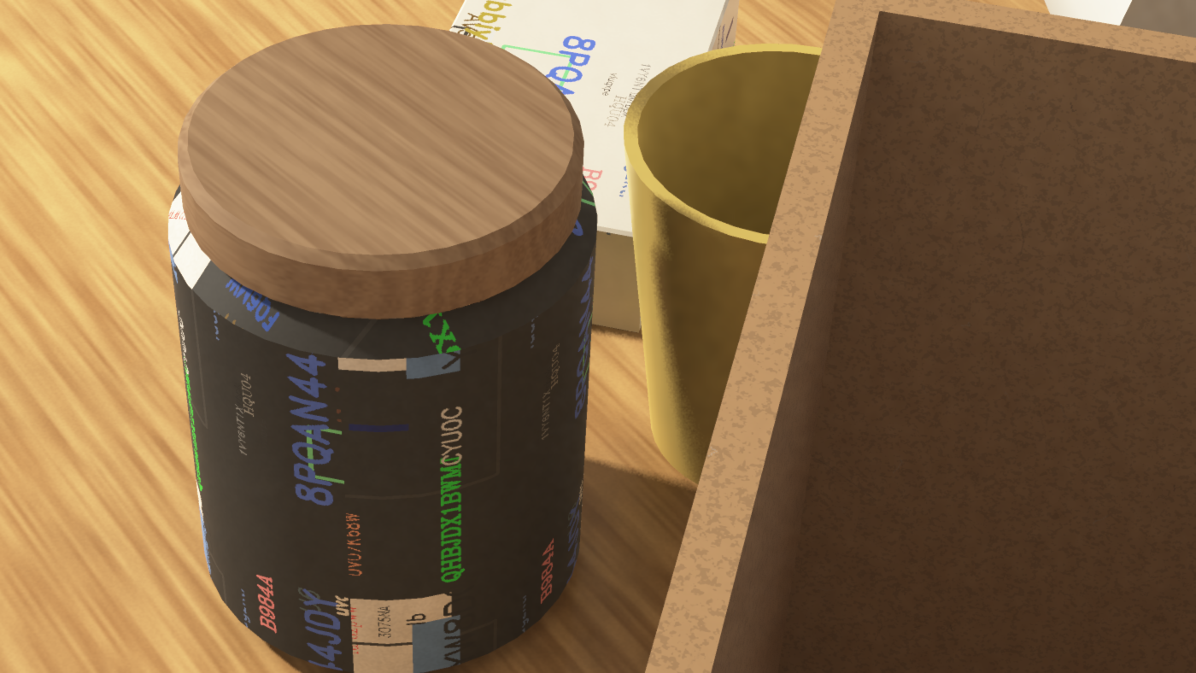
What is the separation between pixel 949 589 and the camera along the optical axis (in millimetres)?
423

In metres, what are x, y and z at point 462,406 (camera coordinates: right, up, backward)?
(-0.025, -0.013, -0.401)

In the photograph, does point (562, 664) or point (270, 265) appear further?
point (562, 664)

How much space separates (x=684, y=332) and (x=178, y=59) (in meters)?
0.22

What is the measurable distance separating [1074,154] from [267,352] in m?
0.15

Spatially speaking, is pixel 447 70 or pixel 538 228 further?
pixel 447 70

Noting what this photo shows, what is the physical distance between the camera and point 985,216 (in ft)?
1.19

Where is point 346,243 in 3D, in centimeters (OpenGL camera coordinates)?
(-4.4, 1.6, -38.1)

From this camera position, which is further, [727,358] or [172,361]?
[172,361]

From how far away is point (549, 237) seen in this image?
396mm

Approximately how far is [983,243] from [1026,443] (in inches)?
1.81

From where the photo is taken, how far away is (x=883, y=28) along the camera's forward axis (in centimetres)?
34.4

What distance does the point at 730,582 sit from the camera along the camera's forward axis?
0.824ft

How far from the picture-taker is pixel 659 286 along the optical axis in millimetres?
463

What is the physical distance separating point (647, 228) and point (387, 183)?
7.8 cm

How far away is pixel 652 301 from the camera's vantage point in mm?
471

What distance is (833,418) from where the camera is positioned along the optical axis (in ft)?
1.31
